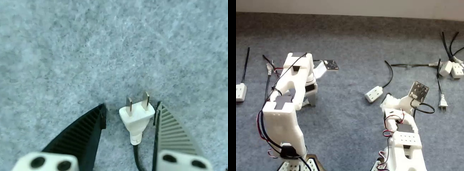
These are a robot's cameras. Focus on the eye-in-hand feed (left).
Prompt: For this photo, is the white two-prong plug at (137, 116) or point (119, 21) closer to the camera? Reply in plain English.
Response: Pretty sure it's point (119, 21).

Prompt: Does point (226, 29) fall at a range of less than 0.06 meters from the camera? True or false?
Response: false

Prompt: I need to know if point (14, 54) is closer than 0.2 meters to the camera. True or false?
Response: true

Prompt: I want to know how far the white two-prong plug at (137, 116) is from point (85, 100). Reply in plain English.
Response: Somewhere around 0.038 meters.

Prompt: How far into the scene is point (126, 48), counting from the camera? Reply in plain English.
Response: Its depth is about 0.097 meters.

